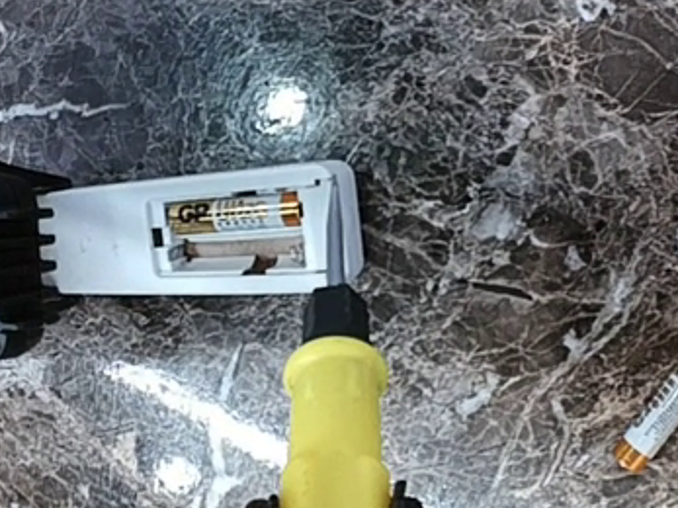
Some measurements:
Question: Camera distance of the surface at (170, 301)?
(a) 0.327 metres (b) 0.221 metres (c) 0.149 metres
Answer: (b)

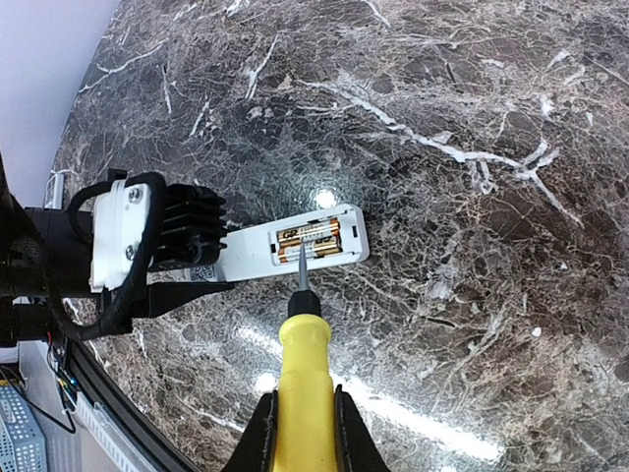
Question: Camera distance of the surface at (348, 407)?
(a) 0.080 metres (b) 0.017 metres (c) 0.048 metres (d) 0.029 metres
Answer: (a)

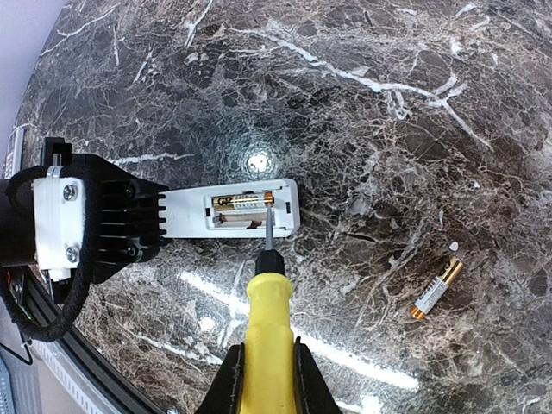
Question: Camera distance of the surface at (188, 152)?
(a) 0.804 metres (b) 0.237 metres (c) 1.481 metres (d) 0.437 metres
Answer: (b)

